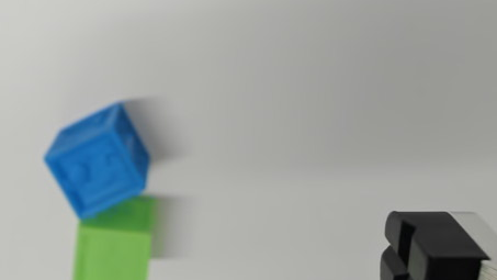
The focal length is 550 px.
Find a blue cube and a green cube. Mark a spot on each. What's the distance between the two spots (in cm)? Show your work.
Blue cube: at (97, 157), depth ≈ 38.2 cm
Green cube: at (114, 239), depth ≈ 39.5 cm
Offset across the image ≈ 6.1 cm
Depth offset = 39.5 − 38.2 = 1.3 cm
Total distance = √(offset across the image² + depth offset²) = √(6.1² + 1.3²) = 6.2 cm
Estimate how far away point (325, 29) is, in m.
0.408
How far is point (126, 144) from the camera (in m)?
0.387
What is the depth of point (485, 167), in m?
0.433
